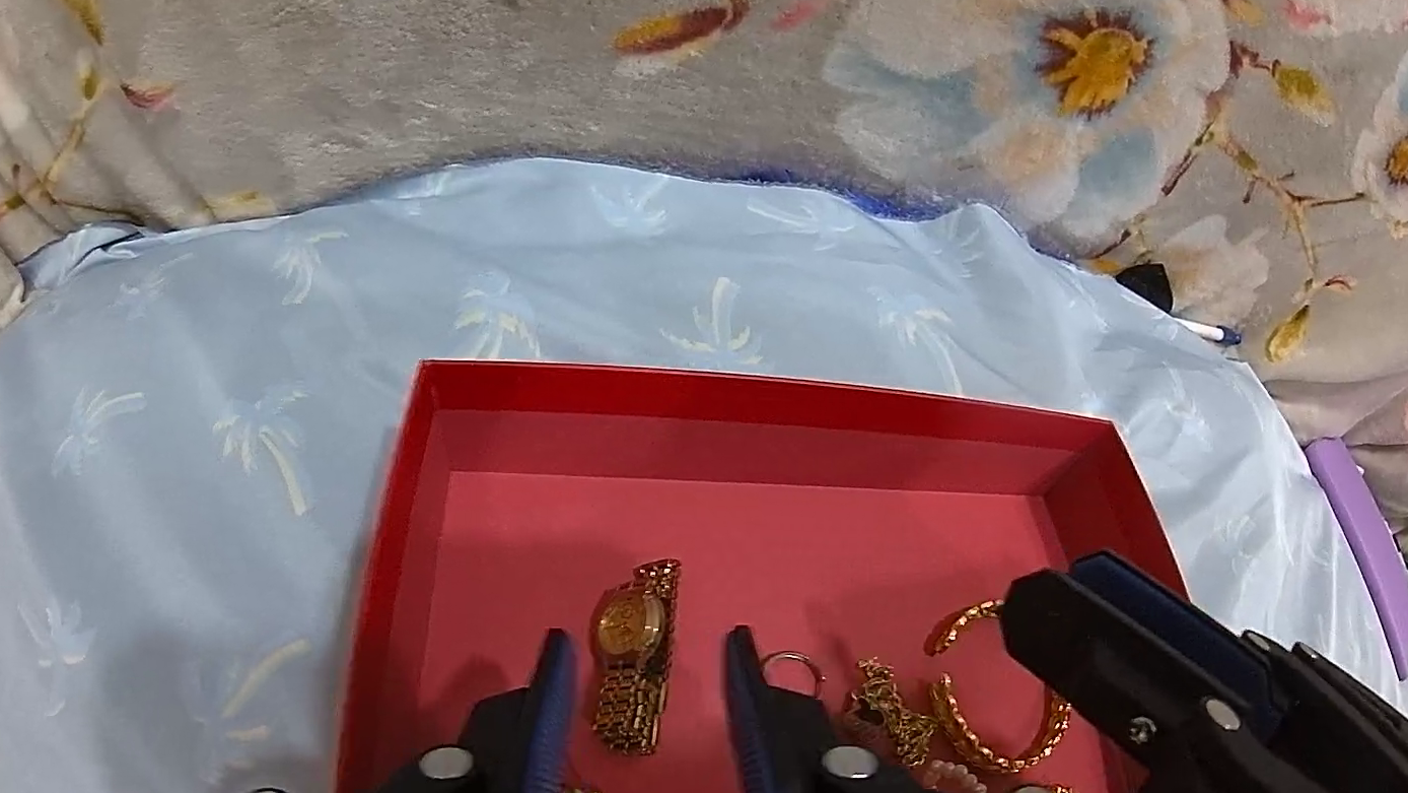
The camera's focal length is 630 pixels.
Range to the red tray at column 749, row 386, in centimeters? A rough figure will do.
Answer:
17 cm.
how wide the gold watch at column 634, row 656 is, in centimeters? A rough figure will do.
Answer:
2 cm.
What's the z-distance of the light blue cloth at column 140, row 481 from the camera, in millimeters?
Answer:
165 mm.
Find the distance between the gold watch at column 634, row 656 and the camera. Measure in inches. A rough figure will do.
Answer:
6 in.
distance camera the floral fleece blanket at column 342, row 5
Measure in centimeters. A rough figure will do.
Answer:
18 cm.
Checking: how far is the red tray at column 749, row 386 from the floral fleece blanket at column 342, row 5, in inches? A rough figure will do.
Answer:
9 in.
